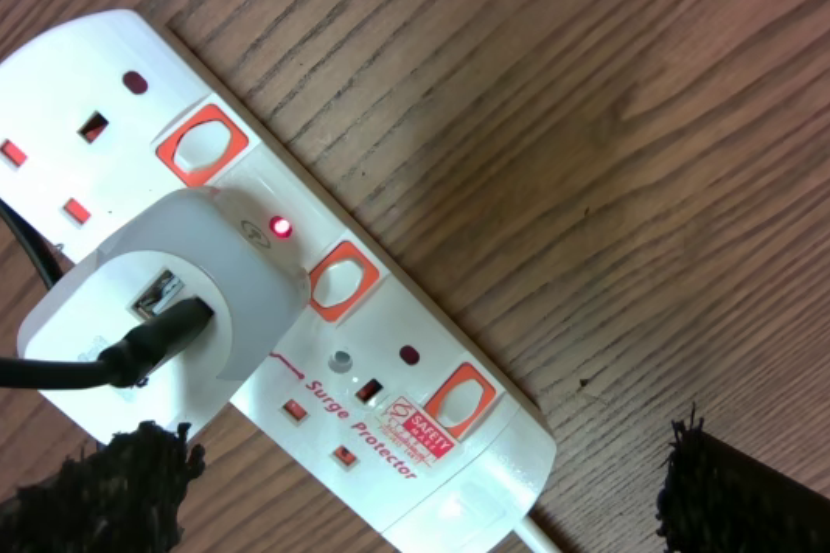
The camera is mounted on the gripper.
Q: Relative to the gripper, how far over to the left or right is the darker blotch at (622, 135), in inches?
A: right: 2.5in
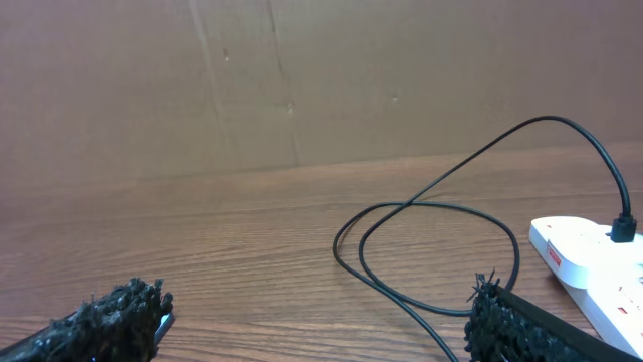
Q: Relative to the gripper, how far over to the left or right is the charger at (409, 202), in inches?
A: right: 5.0in
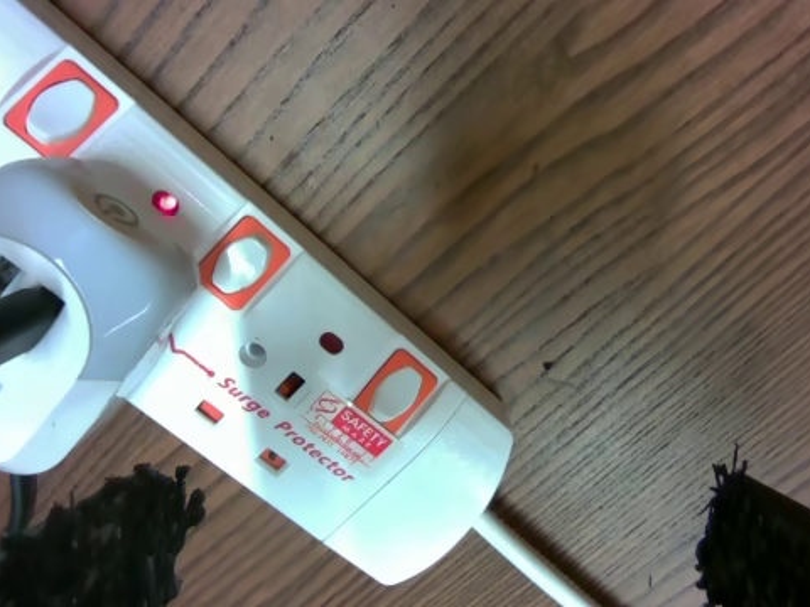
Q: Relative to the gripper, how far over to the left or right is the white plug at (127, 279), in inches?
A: left: 2.6in
